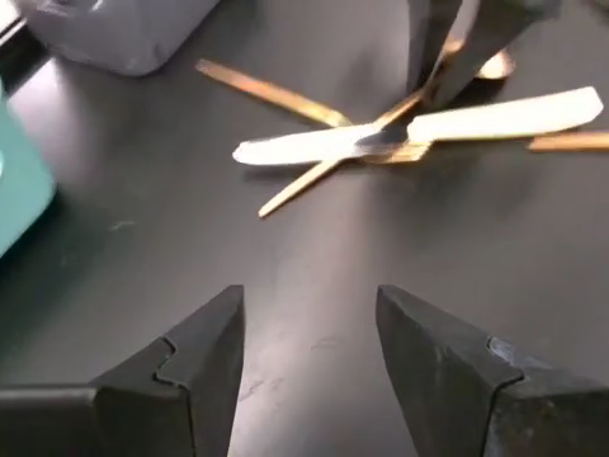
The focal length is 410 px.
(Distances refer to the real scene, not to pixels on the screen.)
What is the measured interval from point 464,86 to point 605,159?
0.094m

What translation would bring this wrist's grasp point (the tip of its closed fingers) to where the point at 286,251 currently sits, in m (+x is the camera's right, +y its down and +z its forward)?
(-0.013, -0.007, 0.121)

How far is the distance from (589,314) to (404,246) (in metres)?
0.092

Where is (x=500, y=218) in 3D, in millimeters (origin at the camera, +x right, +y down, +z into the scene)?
(108, -5, 236)

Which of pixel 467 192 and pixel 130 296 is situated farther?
pixel 467 192

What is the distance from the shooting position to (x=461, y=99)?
0.280 metres

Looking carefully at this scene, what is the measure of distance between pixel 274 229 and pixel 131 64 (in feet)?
0.570

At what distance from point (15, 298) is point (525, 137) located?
32.0 centimetres

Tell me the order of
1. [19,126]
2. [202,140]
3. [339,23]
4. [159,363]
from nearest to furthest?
[159,363]
[19,126]
[202,140]
[339,23]

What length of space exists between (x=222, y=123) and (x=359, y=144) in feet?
0.314

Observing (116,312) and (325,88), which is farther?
(325,88)

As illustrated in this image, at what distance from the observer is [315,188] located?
9.90 inches

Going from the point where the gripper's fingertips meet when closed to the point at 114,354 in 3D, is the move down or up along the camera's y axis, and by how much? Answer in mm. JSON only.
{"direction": "down", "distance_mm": 46}

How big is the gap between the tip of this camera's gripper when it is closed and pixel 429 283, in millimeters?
126

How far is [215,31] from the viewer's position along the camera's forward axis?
332 mm

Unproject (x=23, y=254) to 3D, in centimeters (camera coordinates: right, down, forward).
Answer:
(-17.2, 1.6, 23.7)

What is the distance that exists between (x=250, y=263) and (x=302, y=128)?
0.335ft

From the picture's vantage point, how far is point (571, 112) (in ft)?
0.830

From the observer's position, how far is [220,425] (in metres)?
0.077

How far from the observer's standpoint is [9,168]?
0.659ft

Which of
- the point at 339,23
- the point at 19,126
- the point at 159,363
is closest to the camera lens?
the point at 159,363

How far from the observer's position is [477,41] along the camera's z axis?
0.786 ft

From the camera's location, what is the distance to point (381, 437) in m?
0.184

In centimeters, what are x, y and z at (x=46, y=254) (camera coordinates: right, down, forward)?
(-15.6, 1.6, 23.7)

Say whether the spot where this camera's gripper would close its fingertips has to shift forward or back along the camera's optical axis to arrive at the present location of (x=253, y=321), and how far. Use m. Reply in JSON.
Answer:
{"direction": "forward", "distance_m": 0.103}

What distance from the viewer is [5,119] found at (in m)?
0.195

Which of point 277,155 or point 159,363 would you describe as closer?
point 159,363
